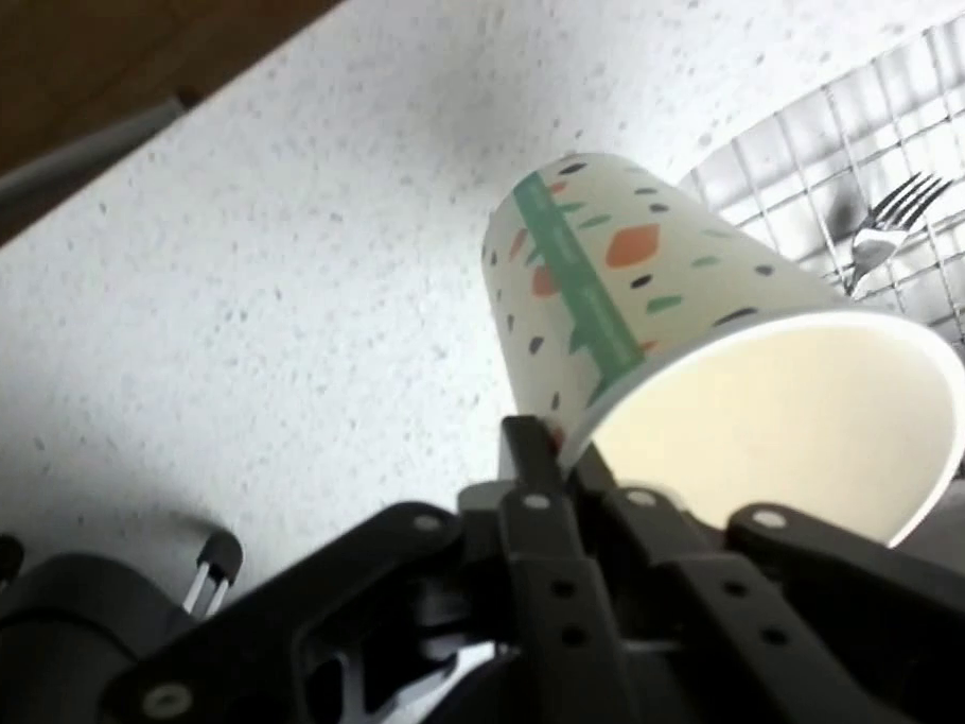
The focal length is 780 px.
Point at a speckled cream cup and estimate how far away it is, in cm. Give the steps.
Pixel: (748, 391)
Opposite edges: (482, 249), (933, 503)
Size in pixels = √((933 - 482)² + (503 - 249)²) = 518 px
Physical size ≈ 12.3 cm
Depth = focal length · physical size / size in pixels = 780 · 12.3 / 518 = 18.5 cm
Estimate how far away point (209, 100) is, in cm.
26.0
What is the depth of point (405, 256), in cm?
28.0
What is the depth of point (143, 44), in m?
1.108
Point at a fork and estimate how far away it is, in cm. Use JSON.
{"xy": [894, 216], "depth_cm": 46.9}
